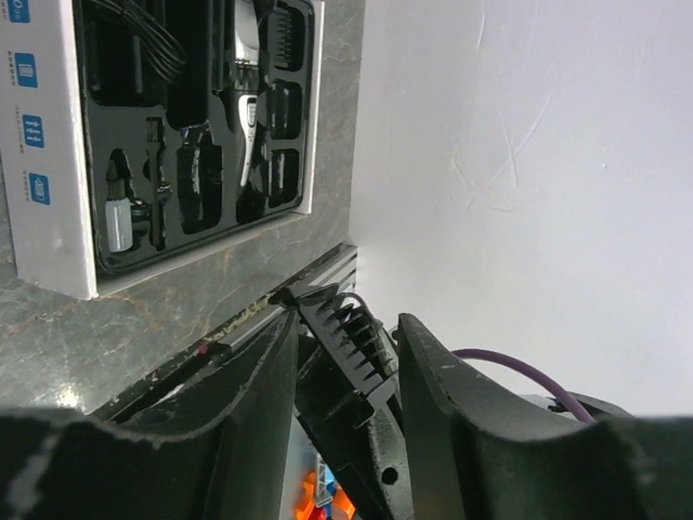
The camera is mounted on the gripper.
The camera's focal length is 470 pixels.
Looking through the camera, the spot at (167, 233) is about 31.6 cm away.
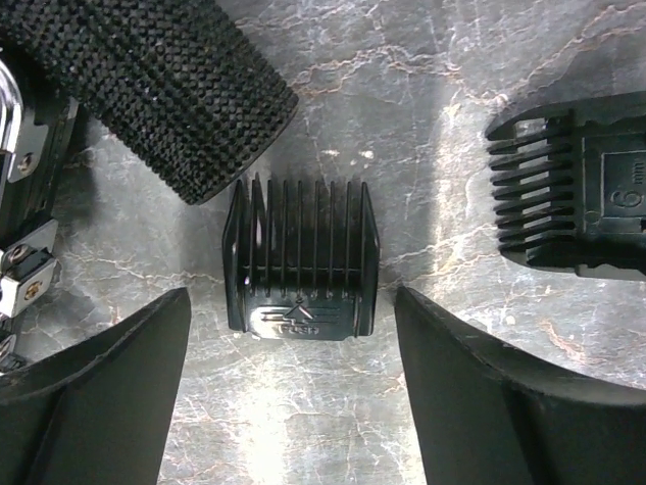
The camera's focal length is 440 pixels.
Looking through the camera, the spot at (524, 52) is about 11.8 cm away.
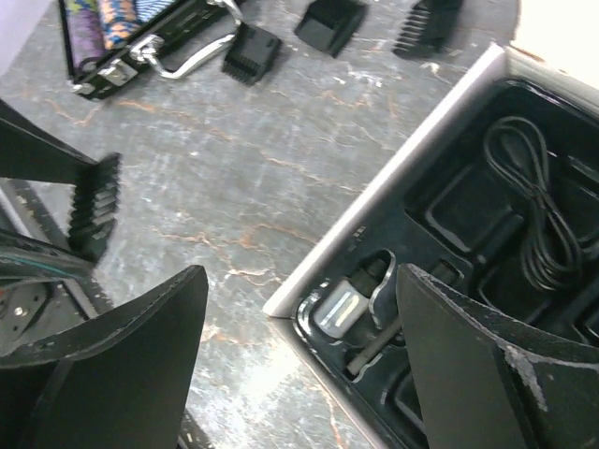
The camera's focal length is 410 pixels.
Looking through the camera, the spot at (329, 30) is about 33.1 cm away.
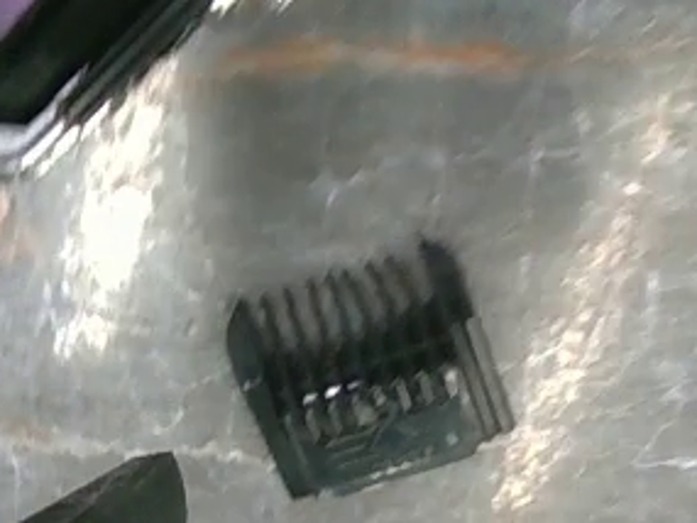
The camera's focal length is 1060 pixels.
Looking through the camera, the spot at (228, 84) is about 20.1 cm away.
